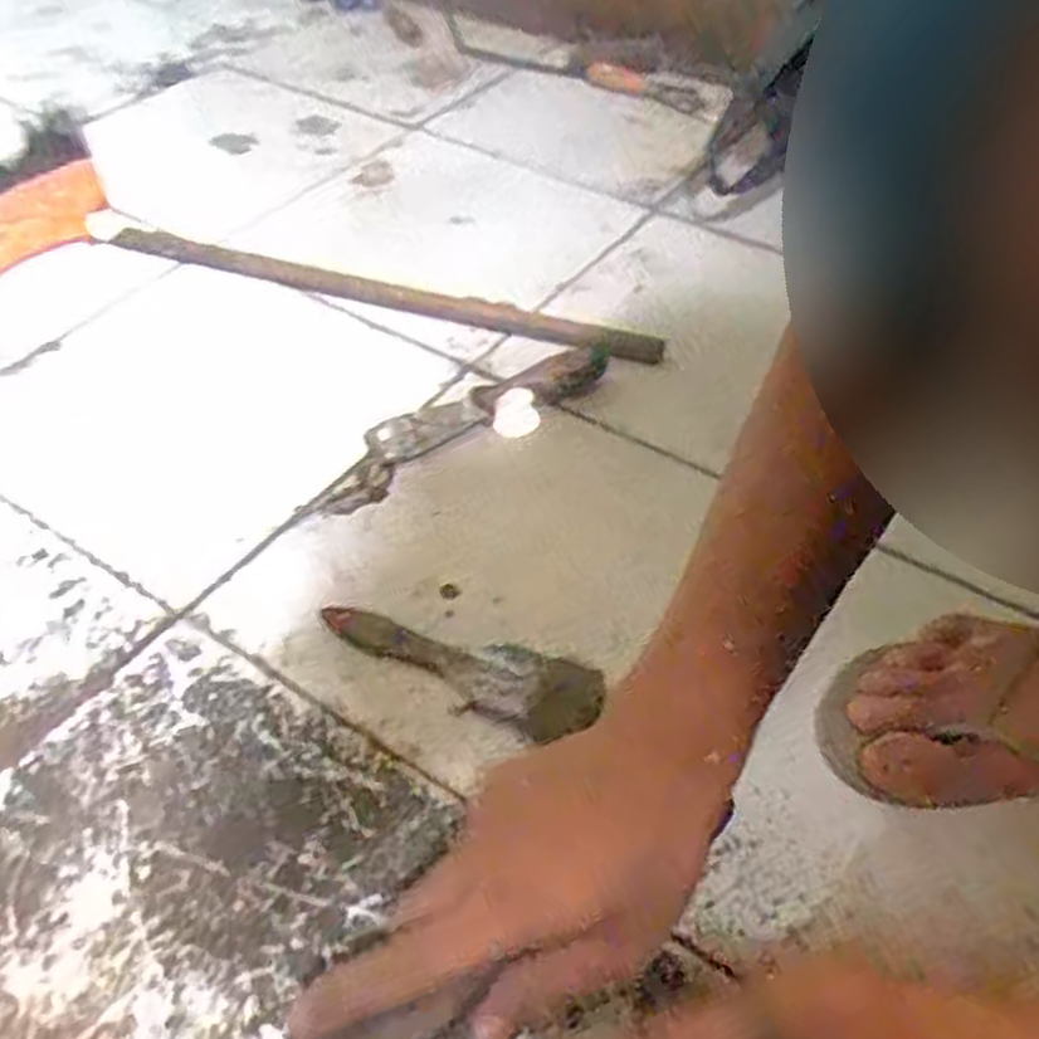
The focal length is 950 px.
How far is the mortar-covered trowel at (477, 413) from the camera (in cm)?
70.1
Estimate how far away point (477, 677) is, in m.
0.548
